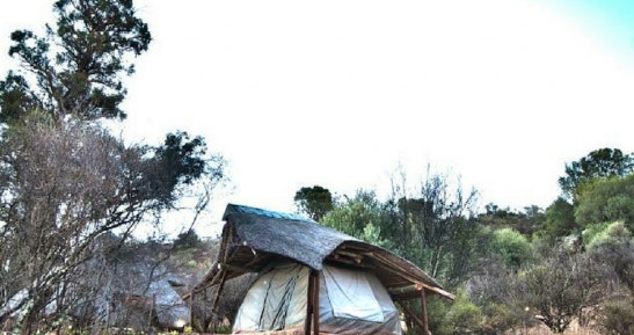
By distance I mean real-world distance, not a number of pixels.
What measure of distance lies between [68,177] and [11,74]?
12.0m

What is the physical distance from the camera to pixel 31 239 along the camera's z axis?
6584mm

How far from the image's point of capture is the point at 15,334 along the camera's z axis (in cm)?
547

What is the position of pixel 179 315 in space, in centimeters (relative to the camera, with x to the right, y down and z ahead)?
(-527, 565, 1858)

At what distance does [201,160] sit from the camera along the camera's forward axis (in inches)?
571

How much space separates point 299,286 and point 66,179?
718cm

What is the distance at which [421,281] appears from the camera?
1367 cm

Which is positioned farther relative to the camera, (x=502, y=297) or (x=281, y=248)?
(x=502, y=297)

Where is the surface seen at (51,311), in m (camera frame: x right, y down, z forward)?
(-3.90, 2.12, 6.88)

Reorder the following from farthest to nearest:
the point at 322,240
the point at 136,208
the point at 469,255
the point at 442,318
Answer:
1. the point at 469,255
2. the point at 442,318
3. the point at 322,240
4. the point at 136,208

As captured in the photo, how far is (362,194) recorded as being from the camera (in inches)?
1028

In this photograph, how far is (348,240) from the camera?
12743 mm

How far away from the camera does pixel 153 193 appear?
1080 cm

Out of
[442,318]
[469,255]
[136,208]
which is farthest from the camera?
[469,255]

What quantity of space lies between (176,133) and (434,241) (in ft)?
36.9

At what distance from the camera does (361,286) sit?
1375cm

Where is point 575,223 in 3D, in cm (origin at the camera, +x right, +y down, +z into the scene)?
(2159, 487, 4793)

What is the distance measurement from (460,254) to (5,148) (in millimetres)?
16767

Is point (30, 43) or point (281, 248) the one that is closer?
point (281, 248)

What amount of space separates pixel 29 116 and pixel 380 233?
1441cm

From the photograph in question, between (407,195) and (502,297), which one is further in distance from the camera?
(407,195)

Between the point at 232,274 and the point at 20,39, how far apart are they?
1133 cm

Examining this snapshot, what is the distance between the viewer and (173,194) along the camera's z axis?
460 inches
